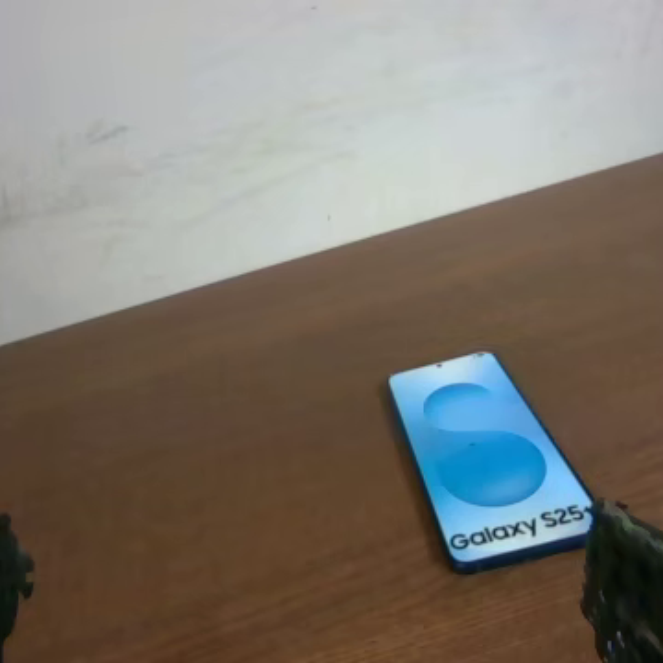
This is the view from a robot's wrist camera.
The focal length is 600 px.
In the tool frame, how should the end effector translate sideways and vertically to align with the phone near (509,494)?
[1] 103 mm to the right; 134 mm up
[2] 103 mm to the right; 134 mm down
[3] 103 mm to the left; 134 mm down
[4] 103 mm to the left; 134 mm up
[2] 103 mm to the right; 134 mm down
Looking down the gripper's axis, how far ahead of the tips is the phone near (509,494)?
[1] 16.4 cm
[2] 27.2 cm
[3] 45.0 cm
[1] 16.4 cm
